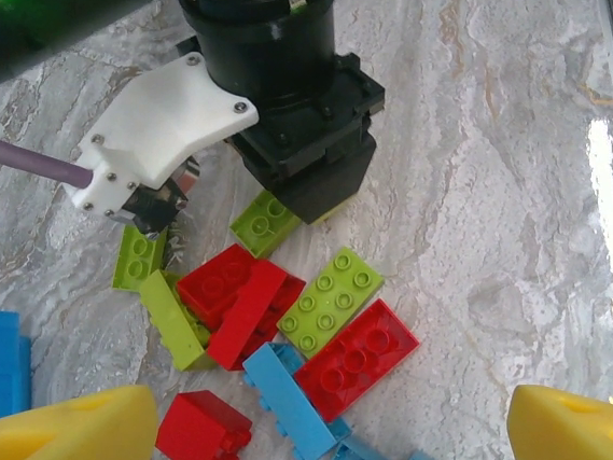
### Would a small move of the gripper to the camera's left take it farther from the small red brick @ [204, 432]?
No

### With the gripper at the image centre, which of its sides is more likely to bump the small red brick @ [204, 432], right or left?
Left

